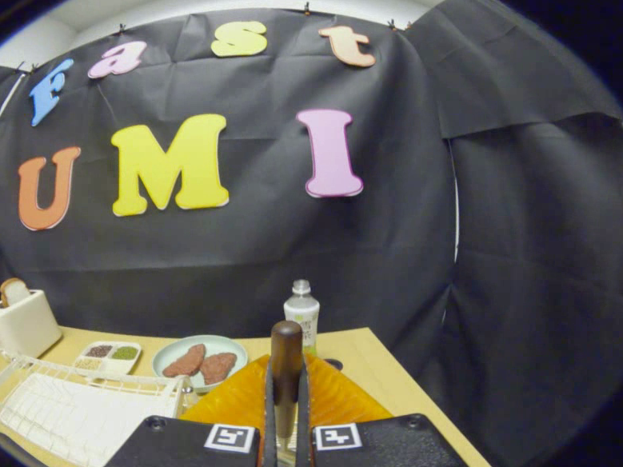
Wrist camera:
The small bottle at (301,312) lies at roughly 39.5 cm from the camera.
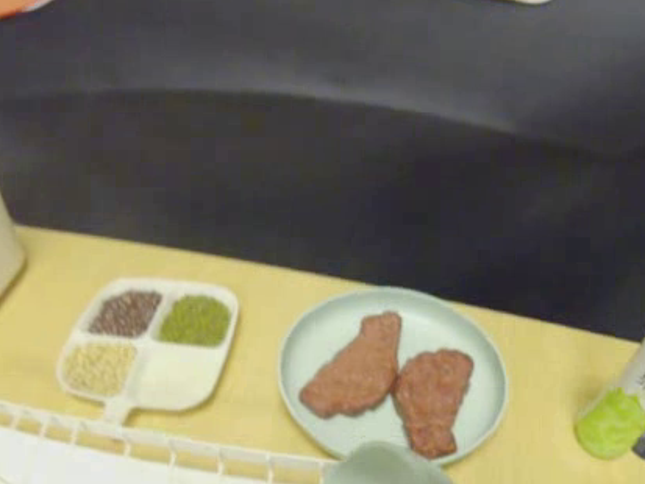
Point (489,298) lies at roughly 62.4 cm from the camera.
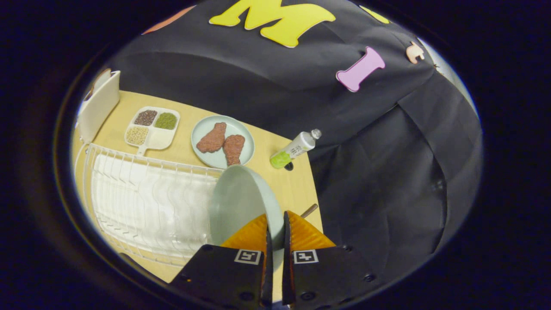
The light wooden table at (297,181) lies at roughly 55.1 cm from the camera.
